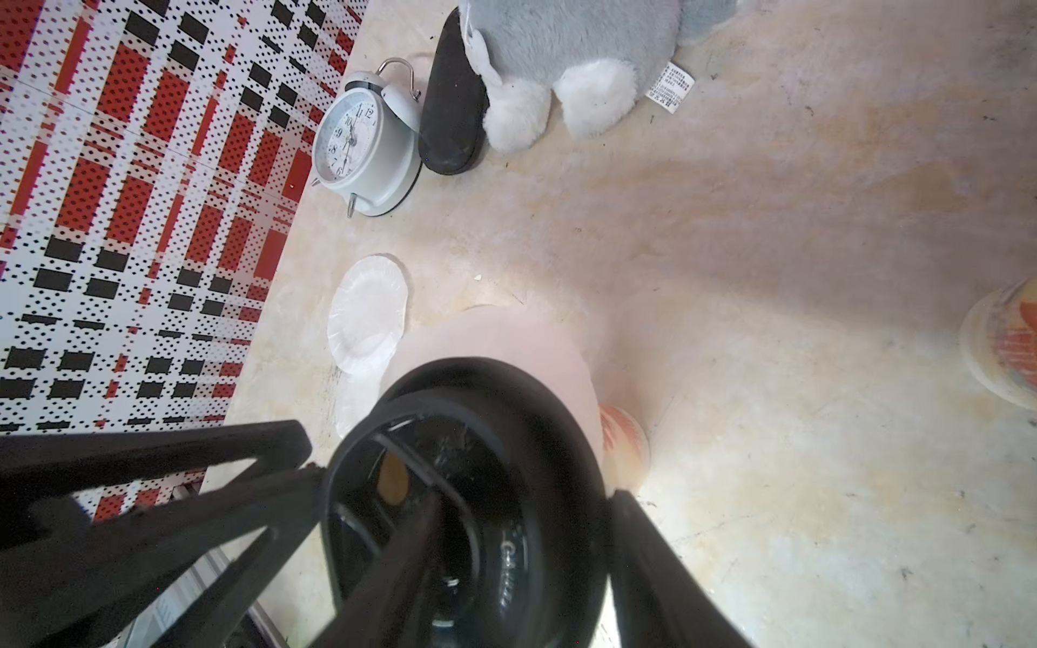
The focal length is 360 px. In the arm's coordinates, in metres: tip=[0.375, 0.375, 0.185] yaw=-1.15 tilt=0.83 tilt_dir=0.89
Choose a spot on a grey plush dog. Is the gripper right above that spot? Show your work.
Grey plush dog: pixel (592, 50)
Where the gripper would land: (524, 525)
Offset right in the image ≈ 0.002 m
Offset up in the image ≈ 0.249 m
Image right, in the arm's axes = (cos(yaw), sin(yaw)) = (cos(-1.15), sin(-1.15)) = (0.408, -0.913)
Image up, in the arm's axes = (-sin(yaw), cos(yaw)) = (0.913, 0.408)
Move = offset right × image right + offset up × image up = 0.002 × (0.408, -0.913) + 0.249 × (0.913, 0.408) = (0.228, 0.100) m
Goal = tip + move = (0.375, 0.375) + (0.228, 0.100) = (0.603, 0.475) m
Distance to move = √(0.228² + 0.100²) = 0.249 m
Lined up (within 0.02 m)? 0.249 ≥ 0.02, so no
